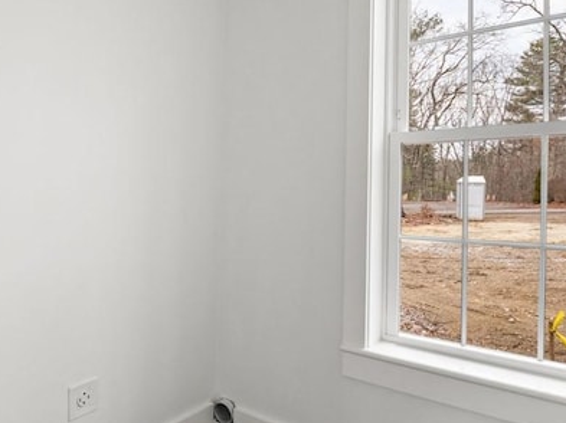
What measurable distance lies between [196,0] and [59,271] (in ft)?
4.29

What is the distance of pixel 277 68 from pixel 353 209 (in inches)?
27.9

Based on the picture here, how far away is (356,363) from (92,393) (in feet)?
3.25

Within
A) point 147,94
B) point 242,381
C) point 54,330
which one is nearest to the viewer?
point 54,330

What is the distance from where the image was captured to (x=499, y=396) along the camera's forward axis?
66.6 inches

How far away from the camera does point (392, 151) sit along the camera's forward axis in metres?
1.98

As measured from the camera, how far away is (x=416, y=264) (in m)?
1.97

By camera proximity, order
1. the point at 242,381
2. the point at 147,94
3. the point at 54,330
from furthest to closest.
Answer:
the point at 242,381 > the point at 147,94 > the point at 54,330

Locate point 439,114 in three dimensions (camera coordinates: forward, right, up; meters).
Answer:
(1.92, 0.58, 0.37)

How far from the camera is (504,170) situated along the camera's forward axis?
180cm

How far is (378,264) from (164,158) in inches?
37.8

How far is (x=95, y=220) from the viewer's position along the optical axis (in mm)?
1774

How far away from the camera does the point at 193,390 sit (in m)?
2.25

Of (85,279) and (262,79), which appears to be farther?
(262,79)

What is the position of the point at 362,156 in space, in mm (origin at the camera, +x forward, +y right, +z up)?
(1927, 295, 214)

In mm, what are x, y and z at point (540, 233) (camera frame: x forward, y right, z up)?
(1741, 841, -70)

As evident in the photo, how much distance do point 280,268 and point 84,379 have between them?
35.0 inches

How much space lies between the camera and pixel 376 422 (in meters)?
1.94

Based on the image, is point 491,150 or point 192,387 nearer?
point 491,150

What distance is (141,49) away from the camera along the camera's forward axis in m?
1.91

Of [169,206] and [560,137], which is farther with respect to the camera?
[169,206]

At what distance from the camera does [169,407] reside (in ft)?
6.97

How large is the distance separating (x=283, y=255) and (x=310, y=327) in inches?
12.5
